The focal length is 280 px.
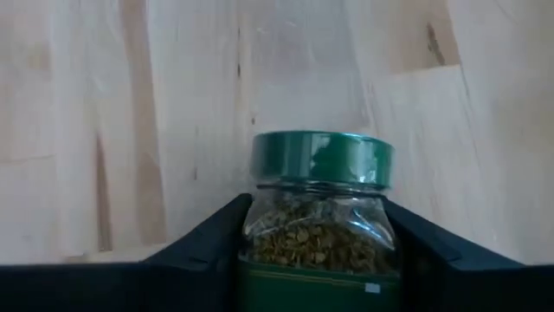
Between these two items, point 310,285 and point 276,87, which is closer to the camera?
point 310,285

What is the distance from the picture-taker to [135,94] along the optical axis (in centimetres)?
11.5

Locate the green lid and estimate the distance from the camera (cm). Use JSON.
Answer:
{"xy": [322, 158], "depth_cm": 7.4}

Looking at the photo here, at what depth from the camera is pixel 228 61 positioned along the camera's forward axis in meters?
0.12

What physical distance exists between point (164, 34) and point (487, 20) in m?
0.14

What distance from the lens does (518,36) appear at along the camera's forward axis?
114 millimetres

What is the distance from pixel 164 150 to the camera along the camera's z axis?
11.2cm

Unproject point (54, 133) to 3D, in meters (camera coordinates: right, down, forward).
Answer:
(-0.094, -0.010, 0.114)

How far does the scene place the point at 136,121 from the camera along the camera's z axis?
4.46 inches

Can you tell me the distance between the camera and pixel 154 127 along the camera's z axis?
113 mm

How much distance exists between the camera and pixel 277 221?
0.247 ft

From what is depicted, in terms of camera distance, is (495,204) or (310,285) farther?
(495,204)

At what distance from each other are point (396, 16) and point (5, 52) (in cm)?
16.5

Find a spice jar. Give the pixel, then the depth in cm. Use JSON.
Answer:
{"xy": [320, 216], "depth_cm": 7.3}

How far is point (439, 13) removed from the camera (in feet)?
0.38

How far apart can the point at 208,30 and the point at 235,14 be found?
1.4 centimetres

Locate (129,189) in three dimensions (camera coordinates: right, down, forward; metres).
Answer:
(-0.061, 0.013, 0.110)

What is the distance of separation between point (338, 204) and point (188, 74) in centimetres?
8.2
